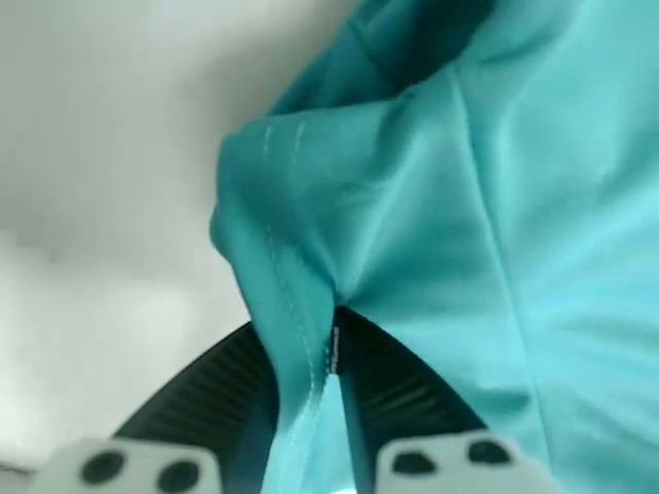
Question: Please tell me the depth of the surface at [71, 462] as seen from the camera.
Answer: Roughly 7.0 cm from the viewpoint.

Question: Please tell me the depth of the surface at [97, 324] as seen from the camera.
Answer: Roughly 12.8 cm from the viewpoint.

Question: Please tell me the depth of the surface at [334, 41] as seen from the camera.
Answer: Roughly 9.0 cm from the viewpoint.

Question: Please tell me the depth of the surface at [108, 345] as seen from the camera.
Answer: Roughly 13.1 cm from the viewpoint.

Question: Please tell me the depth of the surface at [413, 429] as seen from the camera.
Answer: Roughly 8.4 cm from the viewpoint.

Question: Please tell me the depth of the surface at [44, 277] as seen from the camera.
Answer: Roughly 12.1 cm from the viewpoint.

